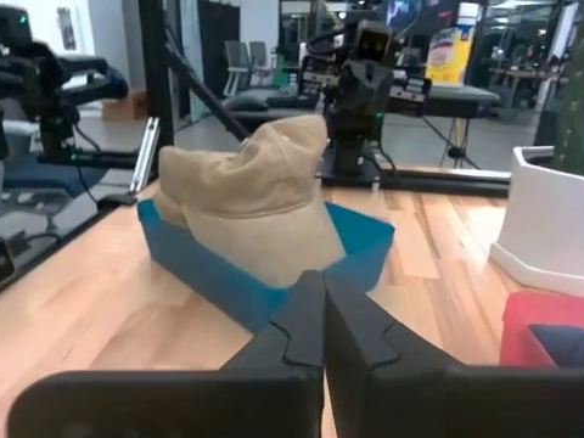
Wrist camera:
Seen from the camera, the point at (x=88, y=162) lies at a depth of 82 cm.
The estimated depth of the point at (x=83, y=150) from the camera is 84 cm.
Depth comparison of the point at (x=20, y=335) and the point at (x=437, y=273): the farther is the point at (x=437, y=273).
